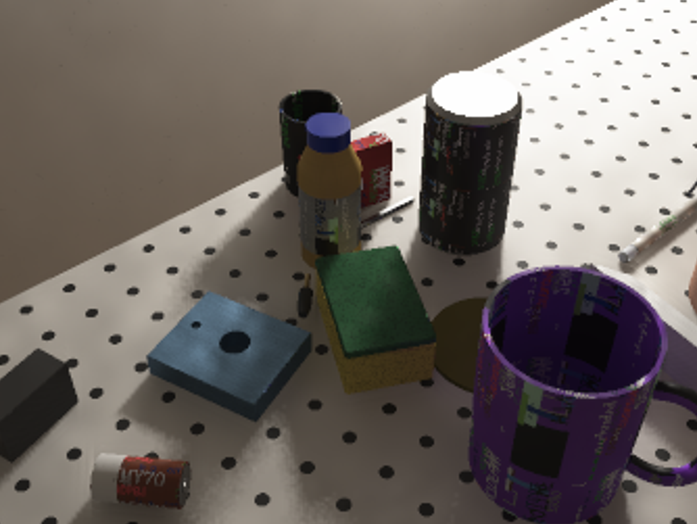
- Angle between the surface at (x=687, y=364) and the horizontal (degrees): 90
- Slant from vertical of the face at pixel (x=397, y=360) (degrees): 1
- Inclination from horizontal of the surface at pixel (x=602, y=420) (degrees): 89
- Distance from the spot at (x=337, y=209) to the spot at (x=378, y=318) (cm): 9
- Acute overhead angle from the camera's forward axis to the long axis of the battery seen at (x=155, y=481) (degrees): 83
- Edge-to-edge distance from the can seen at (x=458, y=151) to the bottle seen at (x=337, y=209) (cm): 5
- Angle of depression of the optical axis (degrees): 42
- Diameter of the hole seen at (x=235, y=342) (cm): 2
